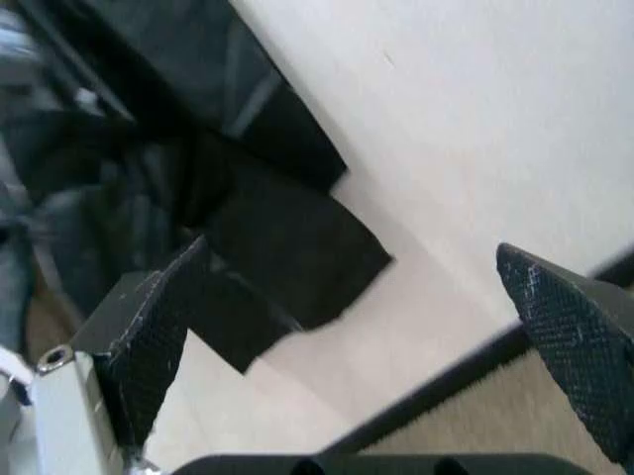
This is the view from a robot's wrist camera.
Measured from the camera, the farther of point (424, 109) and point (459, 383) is point (459, 383).
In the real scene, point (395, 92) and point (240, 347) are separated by 33.8 cm, point to point.
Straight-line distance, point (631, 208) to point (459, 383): 30.8 cm.
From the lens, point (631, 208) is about 40.6 cm away.
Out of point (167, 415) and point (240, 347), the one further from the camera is point (167, 415).
